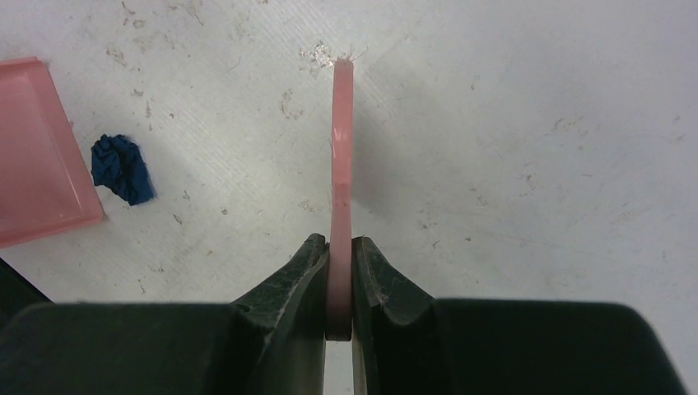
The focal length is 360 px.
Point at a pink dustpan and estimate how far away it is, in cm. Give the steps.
Position in the image: (33, 156)
Opposite edges: (52, 80), (52, 234)
Size in pixels = 234 - 80 = 154 px
Actual size ~ 14.1 cm
Depth = focal length * actual size / size in pixels = 360 * 14.1 / 154 = 33.0 cm
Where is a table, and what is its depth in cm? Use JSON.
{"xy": [510, 123], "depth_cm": 29.9}
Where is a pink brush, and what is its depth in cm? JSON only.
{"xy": [340, 148], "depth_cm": 16.4}
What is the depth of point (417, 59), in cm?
29.1
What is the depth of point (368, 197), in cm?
31.6
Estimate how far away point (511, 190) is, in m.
0.311
